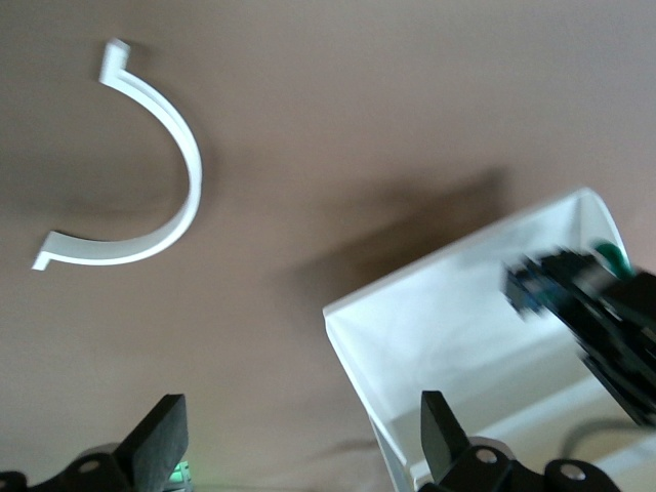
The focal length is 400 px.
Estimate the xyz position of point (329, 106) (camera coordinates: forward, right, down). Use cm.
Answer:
(31.8, -0.1, -11.6)

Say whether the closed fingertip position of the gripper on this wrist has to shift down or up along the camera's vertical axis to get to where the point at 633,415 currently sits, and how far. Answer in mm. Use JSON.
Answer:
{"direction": "down", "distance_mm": 55}

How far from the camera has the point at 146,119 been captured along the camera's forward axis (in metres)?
0.29

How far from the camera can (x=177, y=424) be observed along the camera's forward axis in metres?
0.14

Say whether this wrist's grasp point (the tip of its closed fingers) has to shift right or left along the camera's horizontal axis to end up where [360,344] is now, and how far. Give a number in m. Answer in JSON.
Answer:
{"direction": "right", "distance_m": 0.039}

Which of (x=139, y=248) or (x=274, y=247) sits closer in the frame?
(x=139, y=248)

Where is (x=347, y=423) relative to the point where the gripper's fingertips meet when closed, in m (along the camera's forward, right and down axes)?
(0.446, 0.036, 0.205)

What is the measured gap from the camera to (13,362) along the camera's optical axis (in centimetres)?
39.1

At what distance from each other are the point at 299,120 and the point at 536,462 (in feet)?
1.27

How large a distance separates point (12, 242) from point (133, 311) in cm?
11.6

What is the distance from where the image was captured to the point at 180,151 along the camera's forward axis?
31.1cm

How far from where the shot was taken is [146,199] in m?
0.33

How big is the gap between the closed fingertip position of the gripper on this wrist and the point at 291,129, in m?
0.23

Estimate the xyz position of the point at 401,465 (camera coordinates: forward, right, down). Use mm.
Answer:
(417, 74, 228)

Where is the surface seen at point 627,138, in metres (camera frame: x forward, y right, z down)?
(0.412, 0.310, -0.117)

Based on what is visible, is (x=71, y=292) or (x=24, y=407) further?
(x=24, y=407)

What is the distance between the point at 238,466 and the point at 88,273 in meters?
0.41

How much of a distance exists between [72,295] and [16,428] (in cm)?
21.4

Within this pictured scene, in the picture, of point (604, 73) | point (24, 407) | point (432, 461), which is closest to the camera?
point (432, 461)

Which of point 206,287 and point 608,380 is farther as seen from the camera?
point 206,287

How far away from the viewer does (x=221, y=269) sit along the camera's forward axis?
386 millimetres

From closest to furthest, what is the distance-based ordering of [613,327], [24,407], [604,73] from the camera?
1. [613,327]
2. [604,73]
3. [24,407]

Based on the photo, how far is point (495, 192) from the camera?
1.348 ft

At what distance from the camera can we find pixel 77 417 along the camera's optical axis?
0.46 metres

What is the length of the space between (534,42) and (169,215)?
340mm

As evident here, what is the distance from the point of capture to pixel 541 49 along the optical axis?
0.33m

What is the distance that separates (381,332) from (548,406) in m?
0.19
